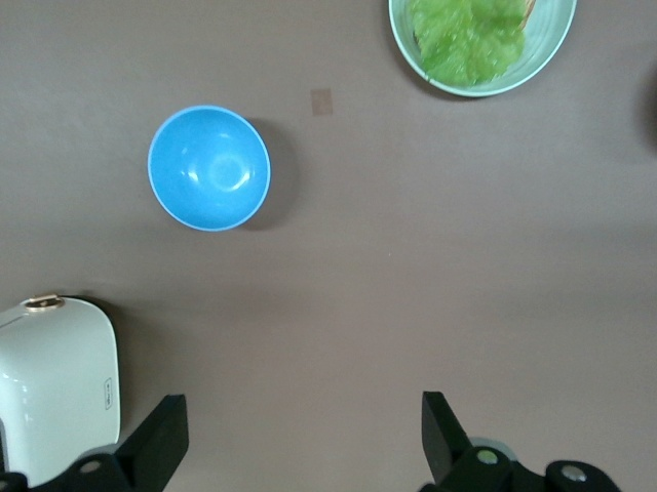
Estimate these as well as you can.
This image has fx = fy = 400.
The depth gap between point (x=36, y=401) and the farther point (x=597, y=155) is 0.077 metres.
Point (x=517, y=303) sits 0.510 metres from the camera.
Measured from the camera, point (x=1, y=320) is 0.437 metres away.
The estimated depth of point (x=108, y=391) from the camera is 0.508 metres.
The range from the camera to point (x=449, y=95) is 0.461 metres.
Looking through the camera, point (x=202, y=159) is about 0.476 metres away.
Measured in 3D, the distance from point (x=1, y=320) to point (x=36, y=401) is 0.110 metres.
